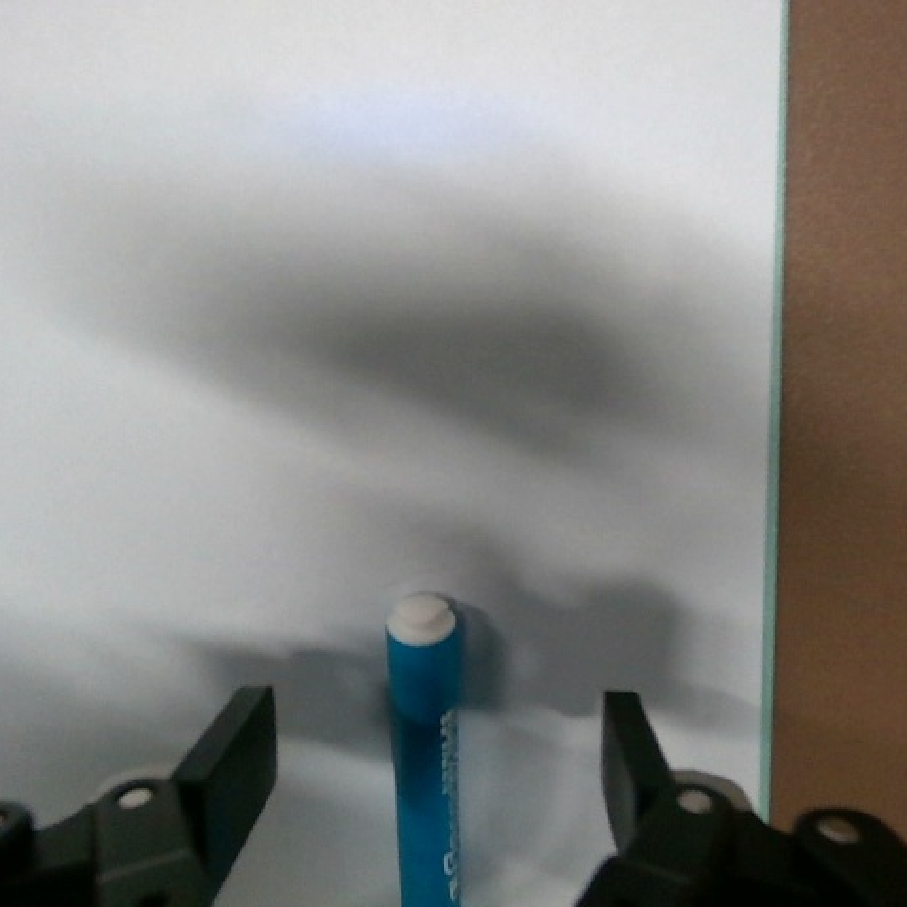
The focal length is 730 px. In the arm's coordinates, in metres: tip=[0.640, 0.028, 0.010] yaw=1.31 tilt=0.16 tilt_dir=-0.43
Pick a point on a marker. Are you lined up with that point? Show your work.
Marker: pixel (422, 756)
Where the gripper would land: (443, 722)
Gap right in the picture ~ -0.005 m
Gap up in the picture ~ -0.008 m
Picture right, in the arm's axes = (cos(yaw), sin(yaw)) = (cos(1.31), sin(1.31)) = (0.258, 0.966)
Picture up, in the arm's axes = (-sin(yaw), cos(yaw)) = (-0.966, 0.258)
Move = gap right * picture right + gap up * picture up = -0.005 * (0.258, 0.966) + (-0.008) * (-0.966, 0.258) = (0.006, -0.007) m
Target = tip + move = (0.640, 0.028) + (0.006, -0.007) = (0.646, 0.021) m
Length of the move = sqrt(0.006**2 + (-0.007)**2) = 0.009 m
Lined up (within 0.02 m)? 0.009 < 0.02, so yes
